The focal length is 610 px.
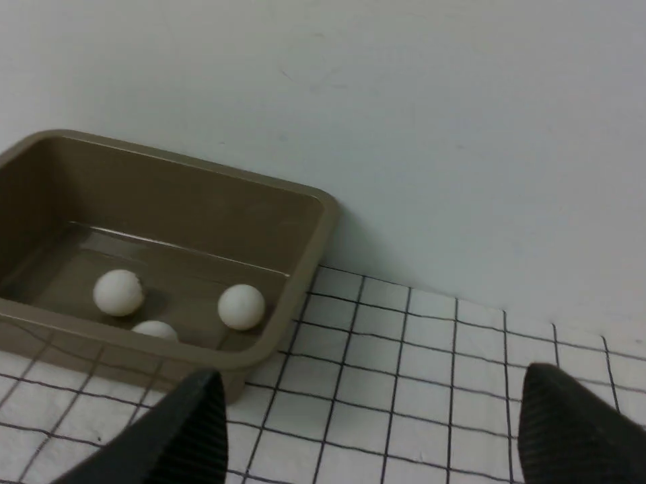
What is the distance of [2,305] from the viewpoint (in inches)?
16.52

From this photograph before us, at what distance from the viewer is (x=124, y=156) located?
57.8 centimetres

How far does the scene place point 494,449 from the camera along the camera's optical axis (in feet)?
1.528

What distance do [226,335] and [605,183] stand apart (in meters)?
0.342

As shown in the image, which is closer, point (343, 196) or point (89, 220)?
point (343, 196)

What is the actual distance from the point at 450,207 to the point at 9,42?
421 millimetres

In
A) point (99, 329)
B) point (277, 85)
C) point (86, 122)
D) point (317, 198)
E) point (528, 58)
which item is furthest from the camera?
point (86, 122)

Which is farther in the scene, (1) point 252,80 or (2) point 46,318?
(1) point 252,80

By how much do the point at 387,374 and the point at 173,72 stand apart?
0.319m

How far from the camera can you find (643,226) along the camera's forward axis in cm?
50.2

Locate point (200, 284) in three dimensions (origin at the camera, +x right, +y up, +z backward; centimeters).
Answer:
(-11.5, -4.0, -58.2)

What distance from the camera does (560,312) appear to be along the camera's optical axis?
57.8 centimetres

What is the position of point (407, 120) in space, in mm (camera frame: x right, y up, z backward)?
(70, 101, -504)

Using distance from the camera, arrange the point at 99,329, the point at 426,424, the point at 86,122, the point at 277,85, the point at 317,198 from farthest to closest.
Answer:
the point at 86,122 > the point at 317,198 > the point at 277,85 > the point at 426,424 > the point at 99,329

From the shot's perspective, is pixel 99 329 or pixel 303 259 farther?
pixel 303 259

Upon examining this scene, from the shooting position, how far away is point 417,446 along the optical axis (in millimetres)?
462

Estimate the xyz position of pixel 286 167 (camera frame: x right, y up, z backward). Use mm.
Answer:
(-33, 69, -567)

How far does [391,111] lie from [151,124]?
228mm

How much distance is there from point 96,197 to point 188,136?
114 mm

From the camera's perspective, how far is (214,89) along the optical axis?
1.767 feet

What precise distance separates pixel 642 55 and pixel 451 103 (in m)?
0.139

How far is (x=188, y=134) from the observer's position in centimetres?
57.4

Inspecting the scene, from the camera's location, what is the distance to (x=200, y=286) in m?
0.582
